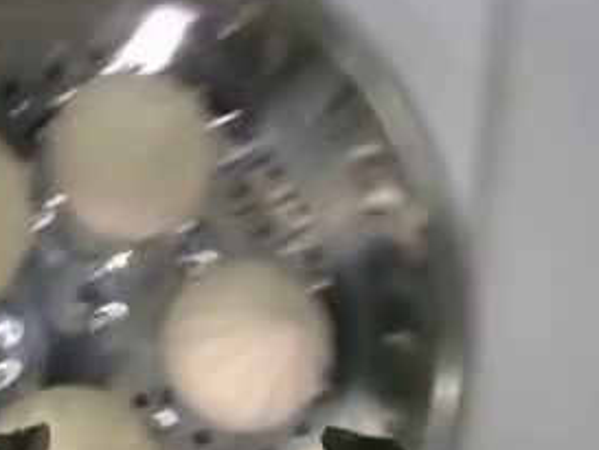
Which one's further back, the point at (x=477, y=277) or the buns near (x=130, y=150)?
The point at (x=477, y=277)
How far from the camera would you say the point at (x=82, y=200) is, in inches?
11.7 in
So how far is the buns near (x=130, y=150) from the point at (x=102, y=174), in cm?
1.5 cm
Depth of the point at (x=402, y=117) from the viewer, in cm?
33.3 cm
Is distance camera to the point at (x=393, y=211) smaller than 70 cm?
Yes
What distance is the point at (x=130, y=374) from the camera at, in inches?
12.1 in
